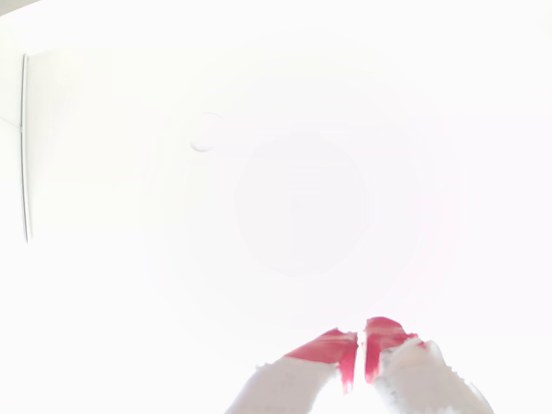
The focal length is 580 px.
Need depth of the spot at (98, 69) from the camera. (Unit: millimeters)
Maybe 296 mm.
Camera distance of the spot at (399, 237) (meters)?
Its depth is about 0.267 m.
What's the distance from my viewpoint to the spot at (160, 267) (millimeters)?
Roughly 281 mm.
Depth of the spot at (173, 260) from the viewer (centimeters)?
The spot at (173, 260) sits about 28.1 cm away.
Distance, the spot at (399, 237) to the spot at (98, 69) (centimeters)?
They're about 18.5 cm apart.
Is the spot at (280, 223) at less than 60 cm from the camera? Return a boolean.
true
